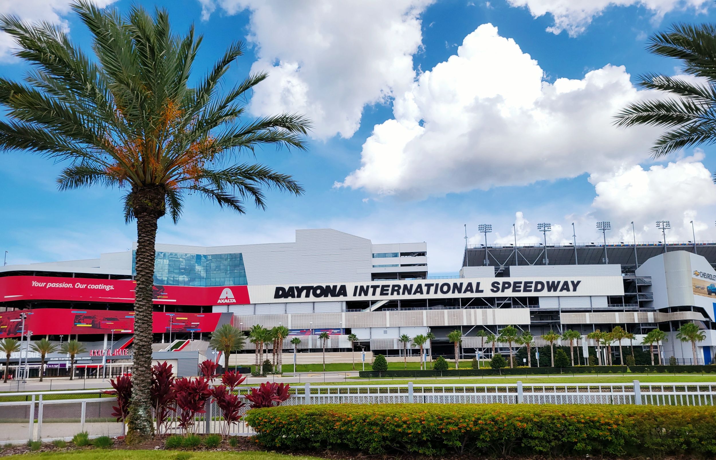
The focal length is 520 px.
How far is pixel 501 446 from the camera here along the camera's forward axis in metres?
11.8

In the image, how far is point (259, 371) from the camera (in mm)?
69750

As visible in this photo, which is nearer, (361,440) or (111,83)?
(361,440)

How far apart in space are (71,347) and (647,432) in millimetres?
63786

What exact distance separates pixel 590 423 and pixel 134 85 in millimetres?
14184

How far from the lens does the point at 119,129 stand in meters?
15.3

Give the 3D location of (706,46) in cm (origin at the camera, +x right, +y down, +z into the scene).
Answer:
(1158, -610, 1731)

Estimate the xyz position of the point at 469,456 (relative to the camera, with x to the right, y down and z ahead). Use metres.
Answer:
(2.50, 5.09, 11.72)

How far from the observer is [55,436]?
13.6 metres

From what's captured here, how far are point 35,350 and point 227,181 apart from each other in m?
59.6

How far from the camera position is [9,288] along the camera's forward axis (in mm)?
78750

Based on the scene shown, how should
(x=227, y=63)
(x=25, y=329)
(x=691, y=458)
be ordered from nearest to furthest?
(x=691, y=458) → (x=227, y=63) → (x=25, y=329)

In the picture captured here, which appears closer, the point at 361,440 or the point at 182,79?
the point at 361,440

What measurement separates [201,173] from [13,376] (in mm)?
69746

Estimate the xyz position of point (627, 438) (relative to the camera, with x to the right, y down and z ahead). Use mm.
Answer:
(5809, 4510, 11266)

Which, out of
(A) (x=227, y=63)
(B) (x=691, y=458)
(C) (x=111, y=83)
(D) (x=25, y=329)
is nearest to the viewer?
(B) (x=691, y=458)

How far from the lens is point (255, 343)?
7631cm

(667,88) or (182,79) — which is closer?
(182,79)

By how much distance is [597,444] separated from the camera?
36.8 feet

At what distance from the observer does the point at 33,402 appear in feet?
44.4

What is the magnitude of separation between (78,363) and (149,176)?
59.9 metres

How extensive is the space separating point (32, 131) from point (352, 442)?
1236 centimetres

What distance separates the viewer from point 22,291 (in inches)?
3076
